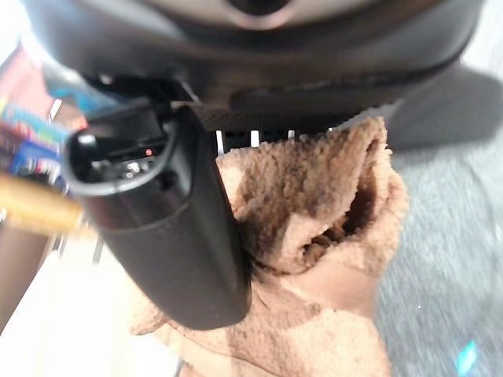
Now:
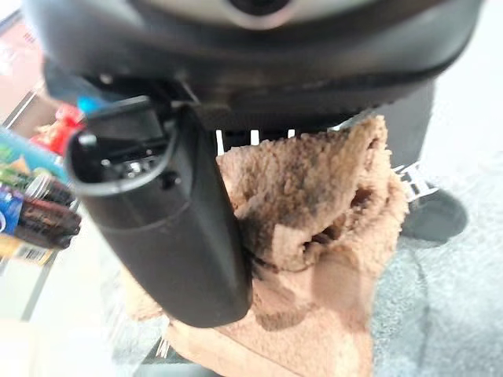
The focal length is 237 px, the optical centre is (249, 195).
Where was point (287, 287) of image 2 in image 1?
moved
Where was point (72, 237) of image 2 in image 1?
hidden
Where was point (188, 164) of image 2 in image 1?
on the gripper
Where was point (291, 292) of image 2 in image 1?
moved
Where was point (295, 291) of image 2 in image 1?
moved
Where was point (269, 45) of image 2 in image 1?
on the gripper
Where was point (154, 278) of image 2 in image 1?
on the gripper
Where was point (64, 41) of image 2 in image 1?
on the gripper
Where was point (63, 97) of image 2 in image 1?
on the gripper
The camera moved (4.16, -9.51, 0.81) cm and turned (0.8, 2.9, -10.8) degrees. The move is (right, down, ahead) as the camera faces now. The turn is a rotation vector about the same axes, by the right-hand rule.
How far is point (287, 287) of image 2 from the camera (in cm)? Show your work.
Match in image 1: it moved, so can't triangulate
Estimated depth ≈ 8.9 cm
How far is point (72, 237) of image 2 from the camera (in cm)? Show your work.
Match in image 1: hidden, so can't triangulate
Estimated depth ≈ 36.8 cm
